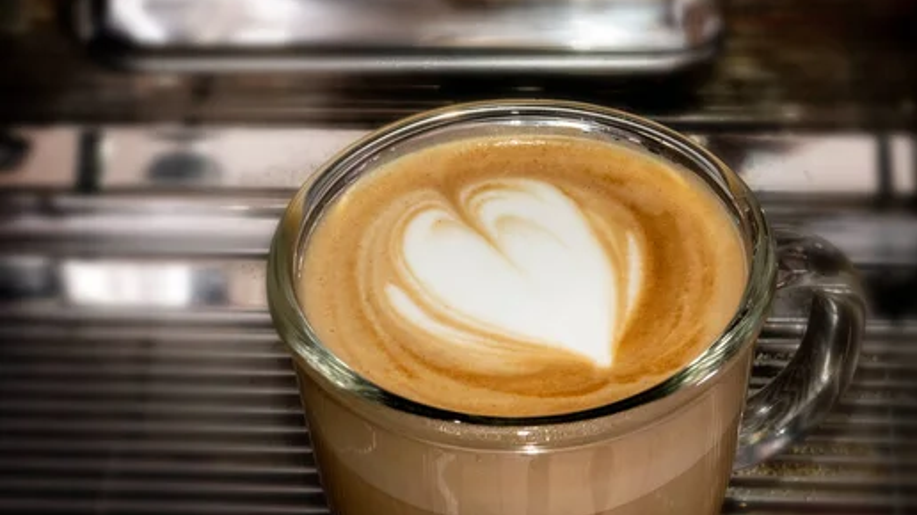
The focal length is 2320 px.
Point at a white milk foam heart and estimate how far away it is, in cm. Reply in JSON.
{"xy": [518, 270], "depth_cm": 42.0}
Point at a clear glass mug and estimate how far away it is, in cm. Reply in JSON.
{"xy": [557, 485], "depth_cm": 38.3}
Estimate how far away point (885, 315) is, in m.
0.486
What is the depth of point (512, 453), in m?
0.377
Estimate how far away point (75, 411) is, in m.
0.469
